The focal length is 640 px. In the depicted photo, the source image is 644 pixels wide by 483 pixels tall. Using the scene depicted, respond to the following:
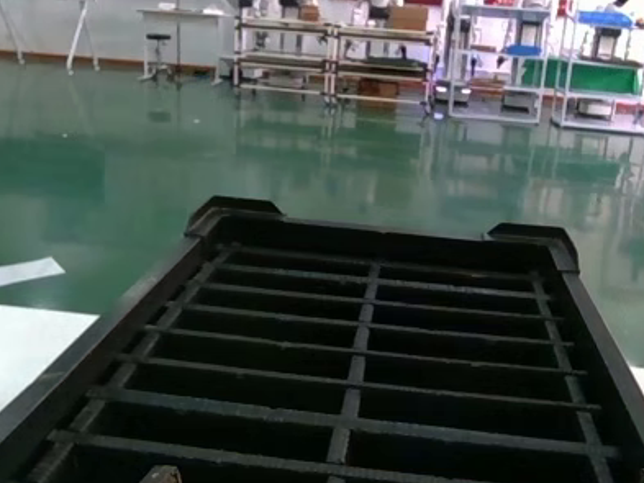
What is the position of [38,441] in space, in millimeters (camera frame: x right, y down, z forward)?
(-143, 101, 340)

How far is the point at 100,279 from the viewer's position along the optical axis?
99.42 inches

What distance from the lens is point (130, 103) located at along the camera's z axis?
611.2cm

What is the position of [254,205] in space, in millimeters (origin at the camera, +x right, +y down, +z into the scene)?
(-62, -35, 613)

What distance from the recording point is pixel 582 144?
5.66 meters

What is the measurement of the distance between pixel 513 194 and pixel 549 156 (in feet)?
4.39

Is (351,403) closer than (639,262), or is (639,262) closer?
(351,403)

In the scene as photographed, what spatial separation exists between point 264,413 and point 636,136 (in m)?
6.41

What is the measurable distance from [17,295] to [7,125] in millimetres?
3079

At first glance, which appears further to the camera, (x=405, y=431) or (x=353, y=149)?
(x=353, y=149)

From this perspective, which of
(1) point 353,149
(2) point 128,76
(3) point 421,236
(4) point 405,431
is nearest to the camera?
(4) point 405,431

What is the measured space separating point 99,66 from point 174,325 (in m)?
7.45

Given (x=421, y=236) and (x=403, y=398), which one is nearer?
(x=403, y=398)

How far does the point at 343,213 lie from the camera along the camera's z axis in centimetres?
346.6

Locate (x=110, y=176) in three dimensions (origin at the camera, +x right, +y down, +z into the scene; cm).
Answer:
(-124.9, -39.3, 389.7)

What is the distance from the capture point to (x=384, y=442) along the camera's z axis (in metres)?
0.37

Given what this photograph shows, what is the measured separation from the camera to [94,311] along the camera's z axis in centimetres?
227.8

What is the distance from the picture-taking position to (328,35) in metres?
6.12

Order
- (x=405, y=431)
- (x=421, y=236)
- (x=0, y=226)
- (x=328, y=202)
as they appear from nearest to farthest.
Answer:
(x=405, y=431) < (x=421, y=236) < (x=0, y=226) < (x=328, y=202)

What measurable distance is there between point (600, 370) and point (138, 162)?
4.09 metres

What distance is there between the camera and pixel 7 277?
2.50 meters

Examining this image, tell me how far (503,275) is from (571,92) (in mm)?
5454

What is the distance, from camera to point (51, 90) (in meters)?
6.47
